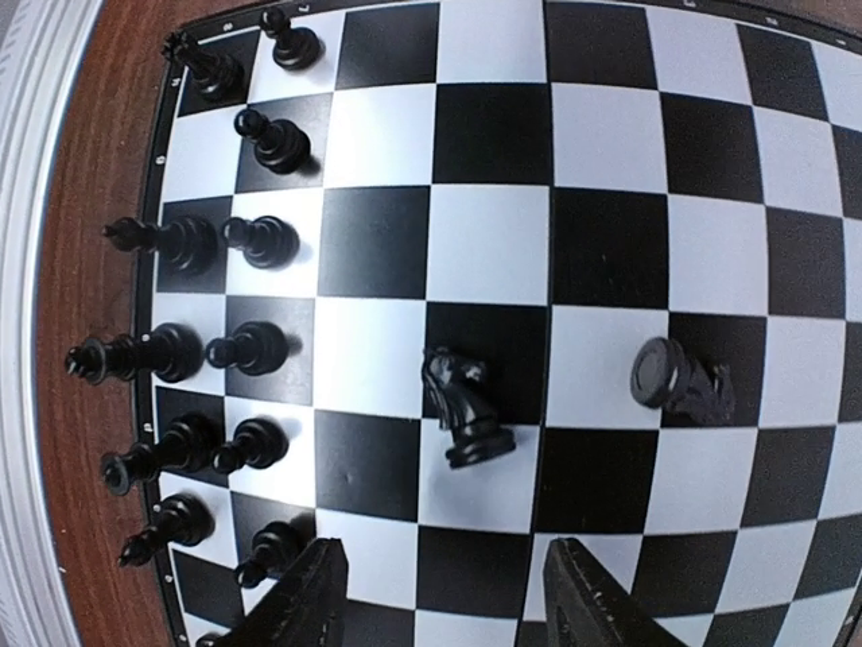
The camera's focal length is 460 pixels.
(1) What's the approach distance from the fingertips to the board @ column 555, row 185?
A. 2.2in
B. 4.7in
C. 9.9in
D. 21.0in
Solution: A. 2.2in
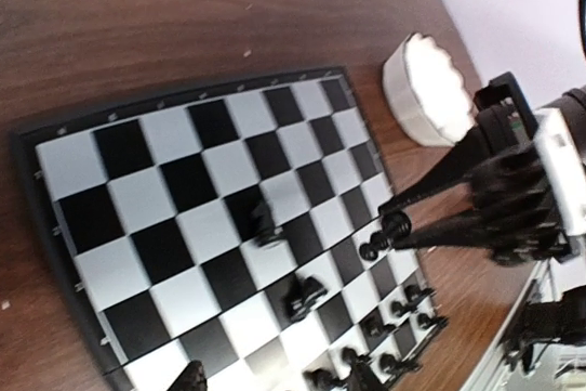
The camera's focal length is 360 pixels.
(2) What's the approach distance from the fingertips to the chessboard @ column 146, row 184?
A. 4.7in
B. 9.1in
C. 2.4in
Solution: A. 4.7in
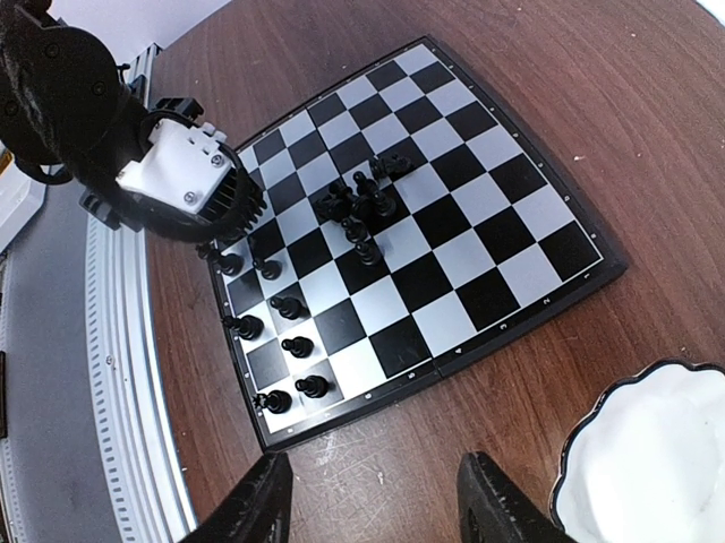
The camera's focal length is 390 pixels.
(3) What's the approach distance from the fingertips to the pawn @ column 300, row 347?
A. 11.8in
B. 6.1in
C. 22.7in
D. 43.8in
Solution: B. 6.1in
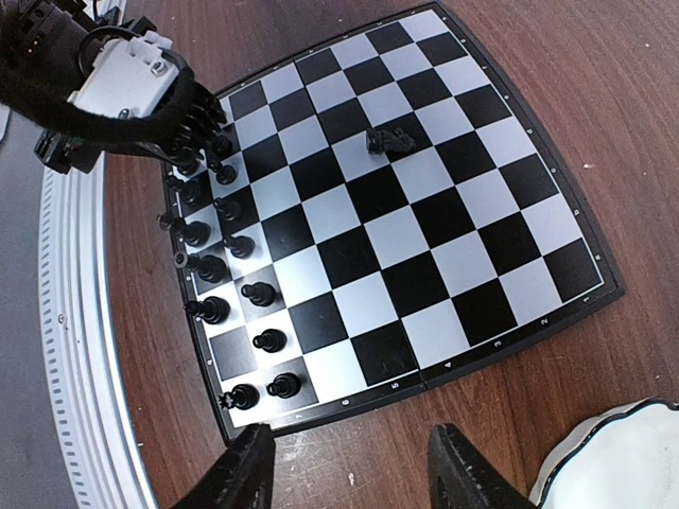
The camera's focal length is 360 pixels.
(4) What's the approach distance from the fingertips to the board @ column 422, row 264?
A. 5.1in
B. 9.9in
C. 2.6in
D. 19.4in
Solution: A. 5.1in
